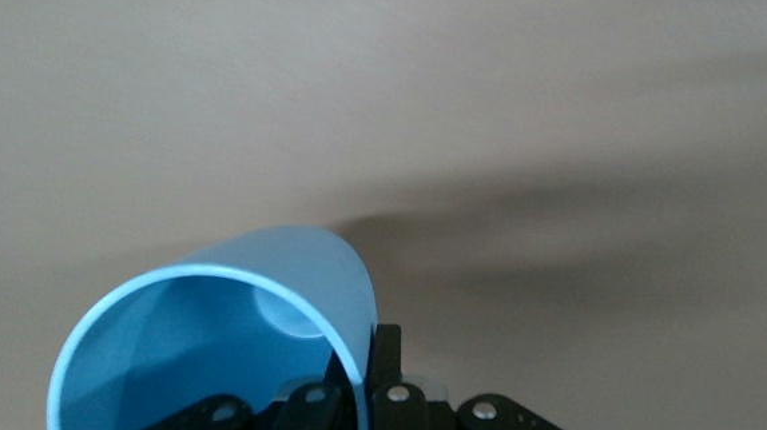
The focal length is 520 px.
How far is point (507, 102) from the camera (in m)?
0.279
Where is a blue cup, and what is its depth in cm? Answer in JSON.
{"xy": [246, 317], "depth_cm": 20.4}
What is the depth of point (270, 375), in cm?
19.6
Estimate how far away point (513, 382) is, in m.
0.301
